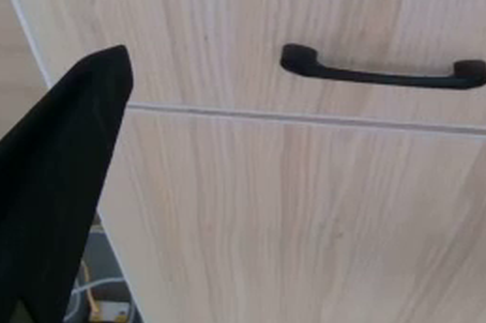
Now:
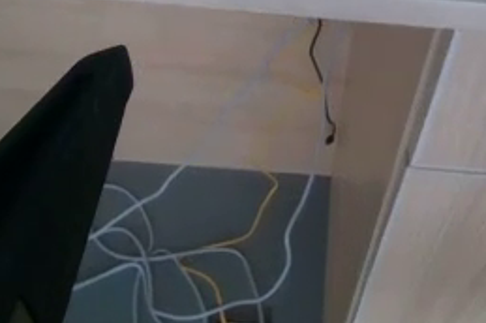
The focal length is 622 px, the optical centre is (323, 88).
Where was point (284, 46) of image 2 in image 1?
hidden
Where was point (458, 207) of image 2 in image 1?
[129, 144]
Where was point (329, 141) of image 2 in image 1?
hidden
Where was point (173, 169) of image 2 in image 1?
hidden
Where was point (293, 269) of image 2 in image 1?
hidden
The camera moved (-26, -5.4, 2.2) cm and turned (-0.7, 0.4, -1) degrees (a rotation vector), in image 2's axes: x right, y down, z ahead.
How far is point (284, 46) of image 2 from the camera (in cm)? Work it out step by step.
Match in image 1: hidden, so can't triangulate
Estimated depth ≈ 103.5 cm
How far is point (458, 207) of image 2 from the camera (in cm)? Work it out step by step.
Match in image 1: (129, 144)
Lens distortion: small
With the camera's turn undone = (129, 144) rotated by (0.7, -0.4, 1) degrees = (124, 133)
Shift in x = 124 − 458 = -334 px
Pixels from centre = 124 − 323 = -199 px
Depth = (focal length × move right − pixels from centre × move ahead) / shift = (622 × (-26) − (-199) × 2.2) / (-334) = (-16172 − (-437.8)) / (-334) = -15734.2 / (-334) = 47.1 cm
